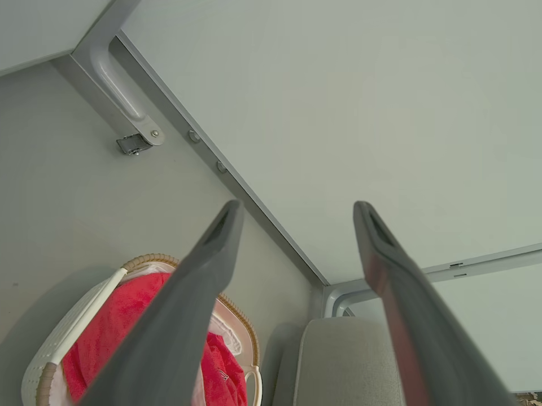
pixel 236,338 observed depth ... 0.50 m
pixel 530,378 camera distance ... 1.05 m
distant one of pixel 221,128, pixel 267,29 ... Pixel 221,128
pixel 442,145 to pixel 236,338 dist ... 0.55 m
range pixel 221,128 to pixel 43,254 ... 0.40 m
